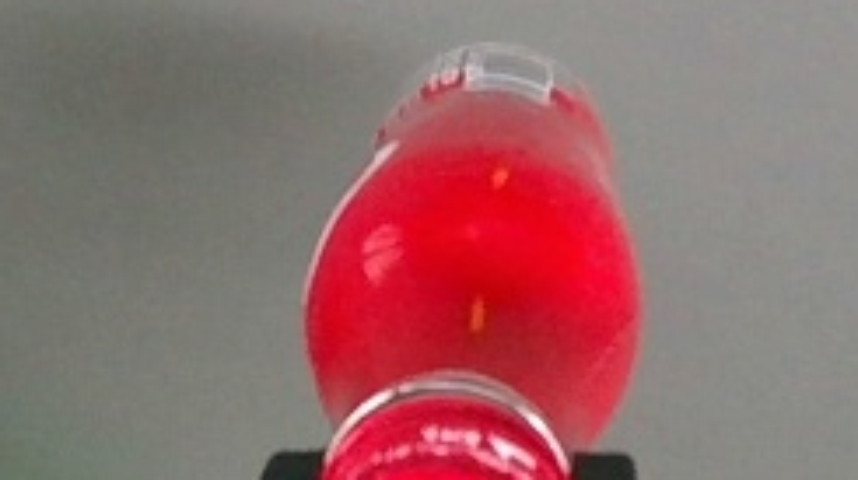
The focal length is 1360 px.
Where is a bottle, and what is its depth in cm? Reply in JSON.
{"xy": [474, 285], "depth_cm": 16.9}
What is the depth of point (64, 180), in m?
0.603
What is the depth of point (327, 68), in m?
0.589
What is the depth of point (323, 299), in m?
0.179
